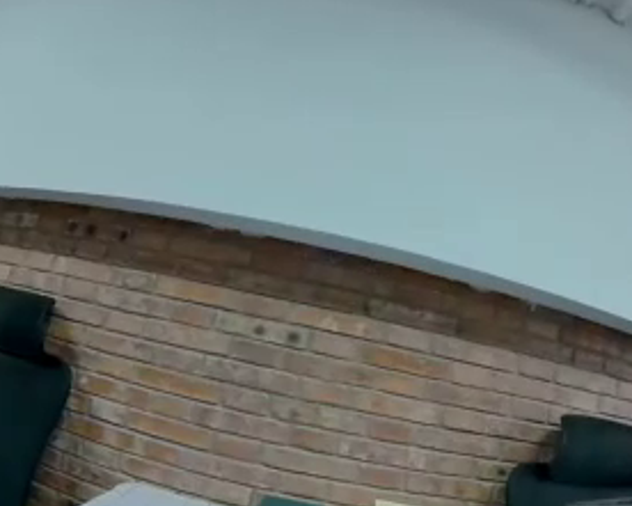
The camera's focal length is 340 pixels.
Input: Which one is closer up, pixel x=433, y=321 or pixel x=296, y=463?
Output: pixel x=296, y=463
Input: Find the real distance, not the image one, between pixel x=607, y=358 and pixel x=534, y=463. (Unit: m) Number only.
Output: 0.416
Input: How far is pixel x=607, y=358 from me, looking through this camera, in m? Number only.
Output: 0.759
Input: Find the depth of pixel x=534, y=463. (Unit: m) Number only.
Output: 0.617
